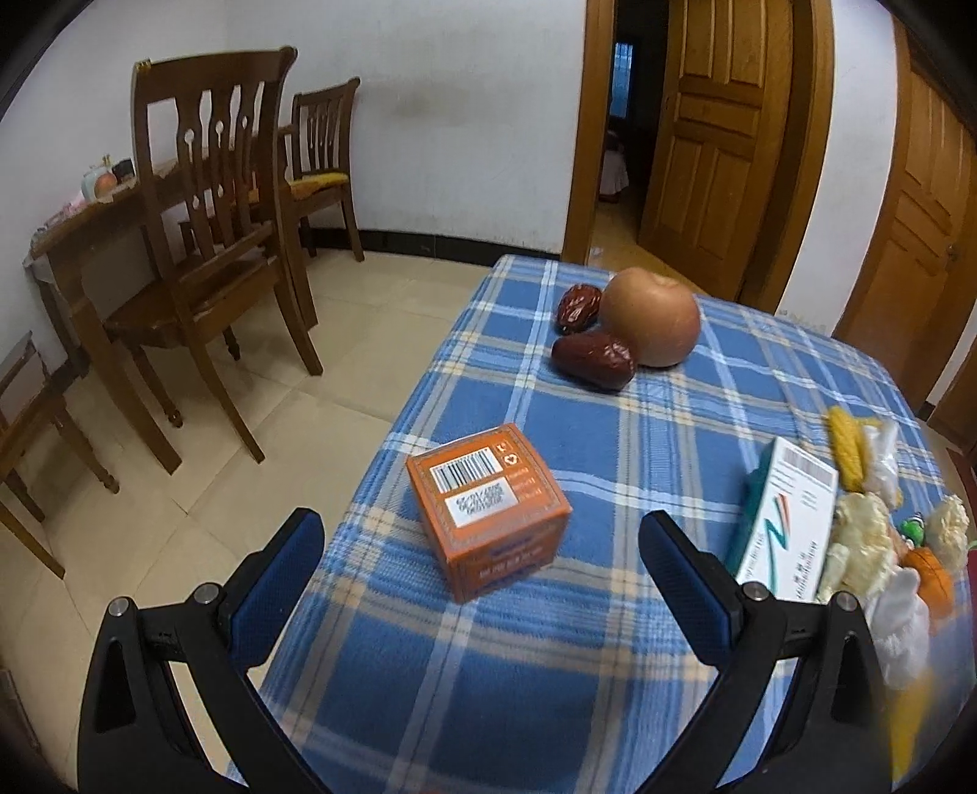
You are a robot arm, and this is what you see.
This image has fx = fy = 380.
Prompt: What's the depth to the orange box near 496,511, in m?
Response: Approximately 0.115 metres

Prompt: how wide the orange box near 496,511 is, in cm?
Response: Approximately 4.5 centimetres

